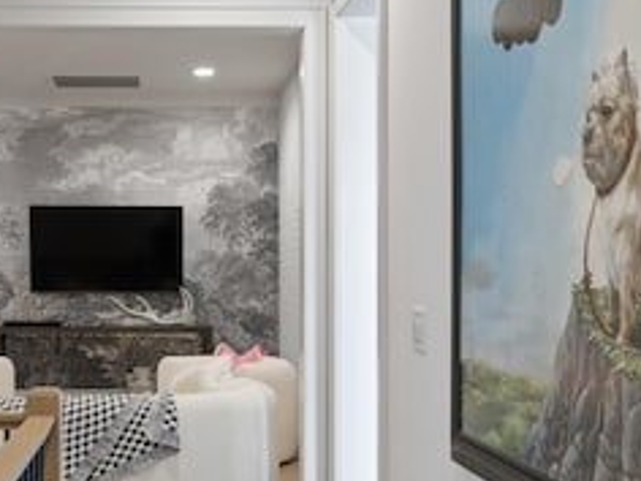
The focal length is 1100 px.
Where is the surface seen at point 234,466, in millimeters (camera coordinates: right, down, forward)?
(-370, 970, 4706)

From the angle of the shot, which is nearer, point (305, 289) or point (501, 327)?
point (501, 327)

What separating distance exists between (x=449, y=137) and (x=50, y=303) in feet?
20.0

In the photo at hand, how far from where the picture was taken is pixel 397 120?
3.42m

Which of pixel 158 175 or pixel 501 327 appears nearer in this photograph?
pixel 501 327

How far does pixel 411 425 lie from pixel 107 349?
525 cm

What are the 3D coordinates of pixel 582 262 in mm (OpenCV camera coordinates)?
(437, 39, 1942)

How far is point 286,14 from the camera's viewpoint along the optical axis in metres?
4.73

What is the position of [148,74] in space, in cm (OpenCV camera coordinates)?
(-121, -116, 767)

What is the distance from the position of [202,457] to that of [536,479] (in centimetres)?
266

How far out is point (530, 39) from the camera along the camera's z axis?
7.19ft

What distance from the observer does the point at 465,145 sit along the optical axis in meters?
2.59

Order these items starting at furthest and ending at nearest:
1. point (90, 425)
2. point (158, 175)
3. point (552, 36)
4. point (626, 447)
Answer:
point (158, 175) → point (90, 425) → point (552, 36) → point (626, 447)

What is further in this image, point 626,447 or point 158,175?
point 158,175

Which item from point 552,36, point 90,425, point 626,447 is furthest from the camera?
point 90,425

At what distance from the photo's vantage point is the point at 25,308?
833 centimetres

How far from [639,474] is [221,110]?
7.11 metres

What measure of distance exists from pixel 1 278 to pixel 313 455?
4.38m

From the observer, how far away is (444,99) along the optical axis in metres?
2.89

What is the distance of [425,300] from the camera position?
10.0 feet

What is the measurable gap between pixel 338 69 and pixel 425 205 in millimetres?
1646

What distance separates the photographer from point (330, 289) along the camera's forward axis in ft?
14.9

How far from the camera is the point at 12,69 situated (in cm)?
733
